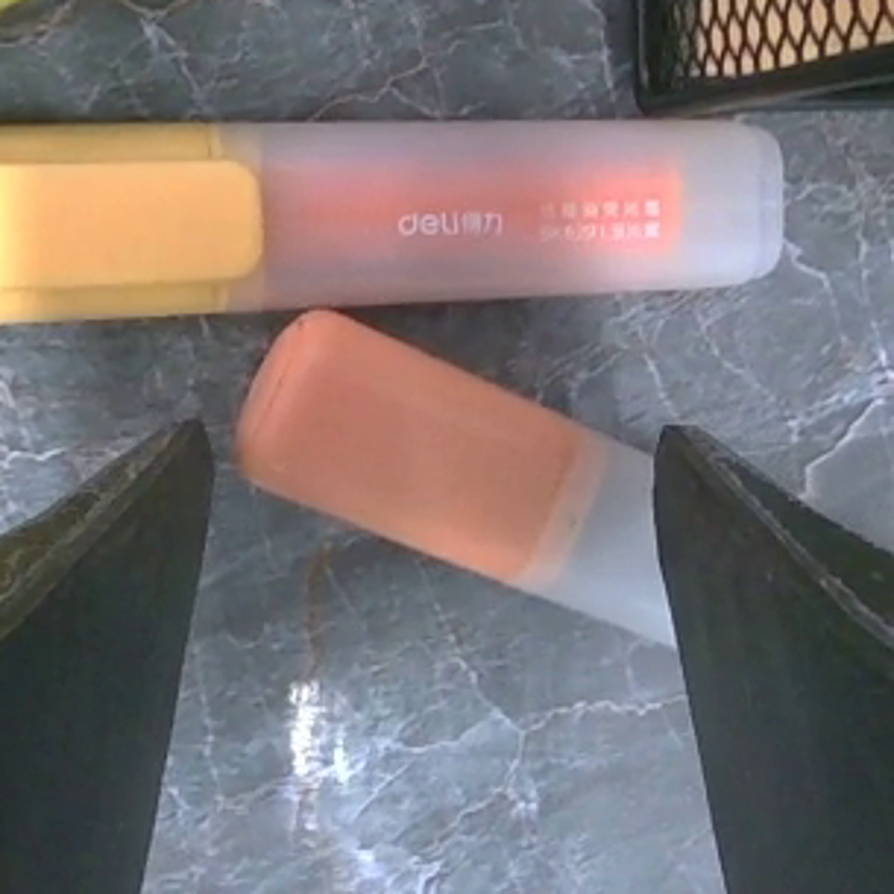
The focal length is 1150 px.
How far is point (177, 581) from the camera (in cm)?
13.4
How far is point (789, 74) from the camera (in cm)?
12.5
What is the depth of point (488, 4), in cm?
15.9
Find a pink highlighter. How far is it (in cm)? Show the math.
Position in the image: (373, 435)
Edge pixels: (445, 558), (510, 394)
Apparent span = √((510 - 445)² + (558 - 394)²) = 176 px
Physical span ≈ 2.3 cm
Depth = focal length × physical span / apparent span = 1150 × 2.3 / 176 = 15.0 cm
